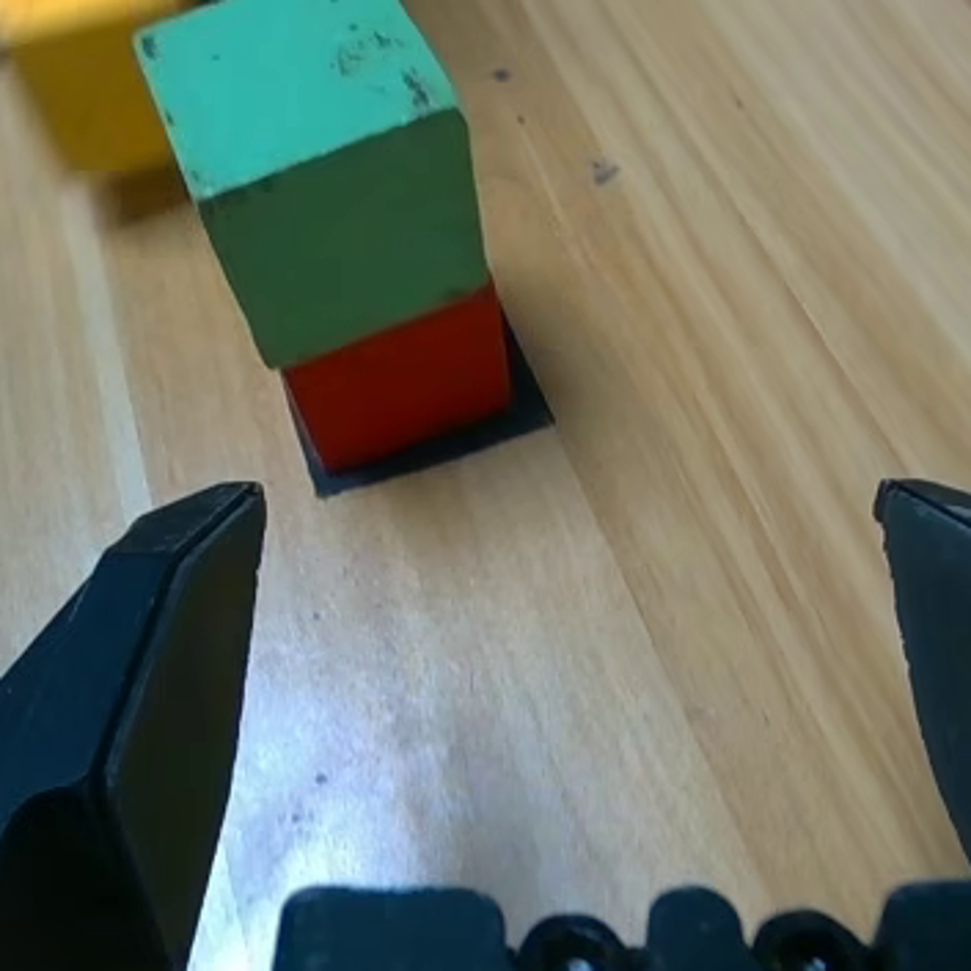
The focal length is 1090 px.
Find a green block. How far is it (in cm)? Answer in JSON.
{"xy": [317, 127], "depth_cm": 15.2}
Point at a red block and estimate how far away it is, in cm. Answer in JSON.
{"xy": [427, 375], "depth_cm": 19.8}
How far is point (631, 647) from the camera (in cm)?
18.8
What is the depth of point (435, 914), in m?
0.062
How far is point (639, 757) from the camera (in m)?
0.178
